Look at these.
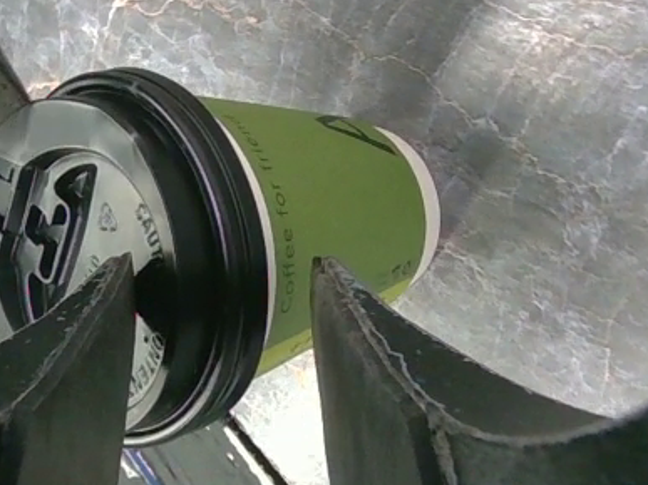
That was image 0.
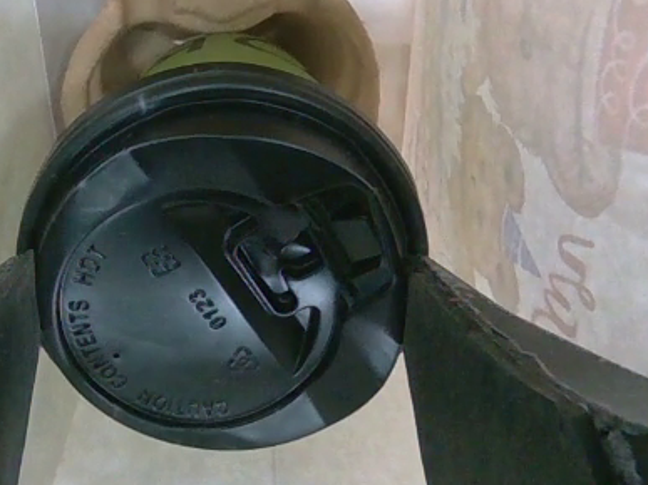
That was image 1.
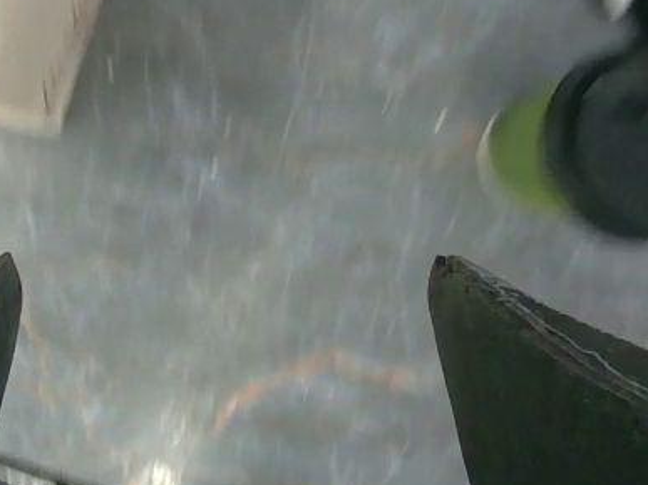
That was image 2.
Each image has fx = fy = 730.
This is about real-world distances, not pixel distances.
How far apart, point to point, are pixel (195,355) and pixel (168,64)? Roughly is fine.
7 inches
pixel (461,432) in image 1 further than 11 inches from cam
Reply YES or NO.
NO
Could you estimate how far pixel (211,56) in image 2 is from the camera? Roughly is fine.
16 inches
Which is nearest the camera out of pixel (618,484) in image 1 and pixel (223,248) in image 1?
pixel (618,484) in image 1
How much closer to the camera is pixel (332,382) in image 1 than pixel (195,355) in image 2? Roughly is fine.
10 inches
